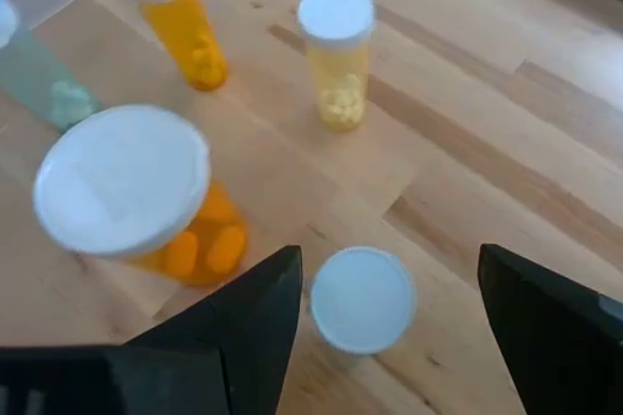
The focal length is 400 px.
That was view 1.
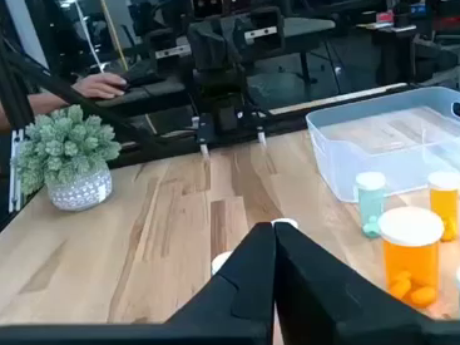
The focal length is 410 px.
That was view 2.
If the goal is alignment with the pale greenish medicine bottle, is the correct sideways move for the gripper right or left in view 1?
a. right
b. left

b

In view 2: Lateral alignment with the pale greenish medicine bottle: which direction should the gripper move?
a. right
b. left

a

